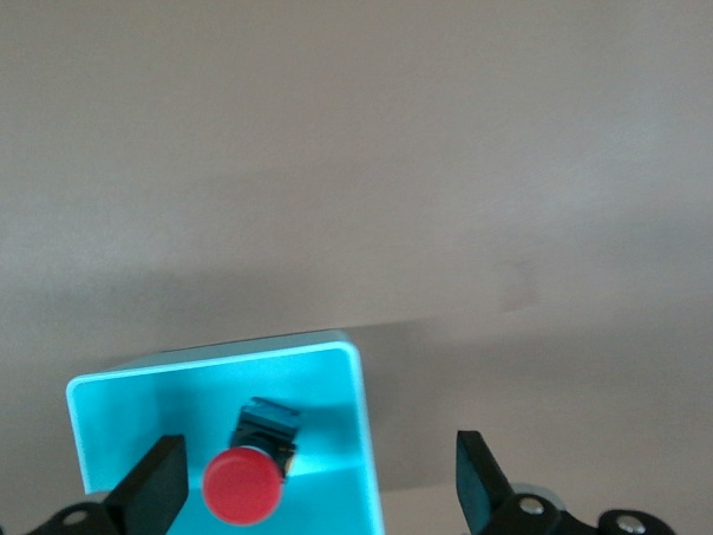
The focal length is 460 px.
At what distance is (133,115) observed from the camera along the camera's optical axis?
0.28 metres

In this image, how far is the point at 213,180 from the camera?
0.28 m

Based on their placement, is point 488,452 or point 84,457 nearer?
point 488,452

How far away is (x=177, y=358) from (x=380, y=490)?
0.16m

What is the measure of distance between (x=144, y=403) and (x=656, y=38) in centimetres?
39.0

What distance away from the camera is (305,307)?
0.29 meters

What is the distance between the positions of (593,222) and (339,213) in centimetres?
16.1

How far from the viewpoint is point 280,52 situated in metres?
0.28

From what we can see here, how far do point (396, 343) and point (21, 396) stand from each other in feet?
0.81

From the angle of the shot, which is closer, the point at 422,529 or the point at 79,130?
the point at 79,130

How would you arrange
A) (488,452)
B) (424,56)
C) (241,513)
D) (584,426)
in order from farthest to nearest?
(584,426)
(424,56)
(241,513)
(488,452)

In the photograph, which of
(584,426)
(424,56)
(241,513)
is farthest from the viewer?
(584,426)

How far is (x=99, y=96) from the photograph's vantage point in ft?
0.92

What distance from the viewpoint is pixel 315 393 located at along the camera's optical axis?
0.30 meters

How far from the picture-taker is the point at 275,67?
27.8 centimetres

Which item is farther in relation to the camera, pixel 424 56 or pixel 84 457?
pixel 424 56

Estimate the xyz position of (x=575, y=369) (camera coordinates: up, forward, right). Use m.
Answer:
(-0.066, 0.298, 0.143)

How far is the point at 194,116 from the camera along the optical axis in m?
0.28

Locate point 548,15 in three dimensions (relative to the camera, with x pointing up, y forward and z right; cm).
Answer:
(15.3, 27.7, 11.6)

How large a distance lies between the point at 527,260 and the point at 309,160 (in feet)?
0.49

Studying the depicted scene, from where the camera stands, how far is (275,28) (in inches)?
10.88

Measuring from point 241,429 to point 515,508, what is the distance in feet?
0.62

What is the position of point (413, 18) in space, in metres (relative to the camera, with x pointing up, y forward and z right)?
(0.151, 0.276, 0.035)
